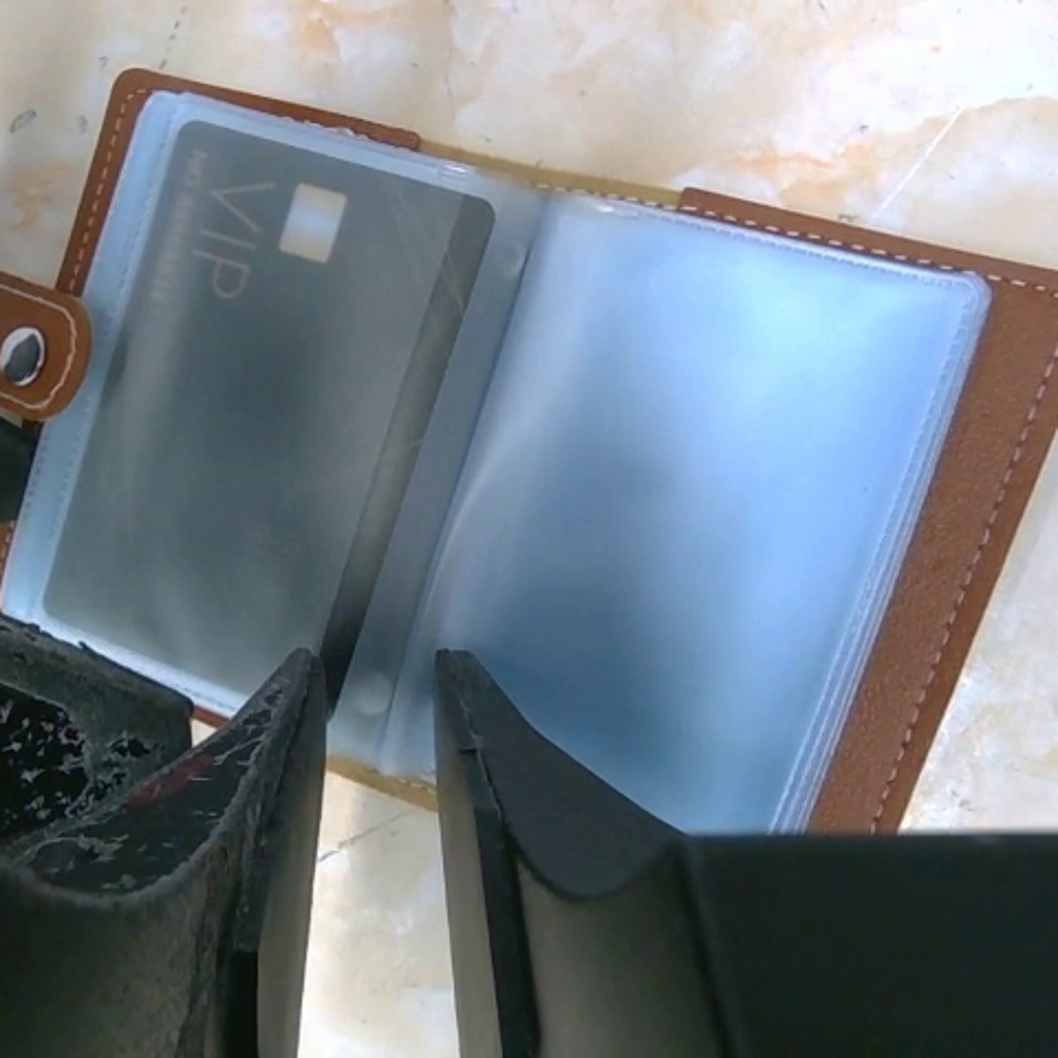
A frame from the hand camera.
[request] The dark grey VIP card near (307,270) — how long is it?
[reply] I'd say 0.087 metres.
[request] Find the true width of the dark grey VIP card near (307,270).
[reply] Around 0.054 metres across.
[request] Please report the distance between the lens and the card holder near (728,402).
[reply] Close to 0.143 metres.
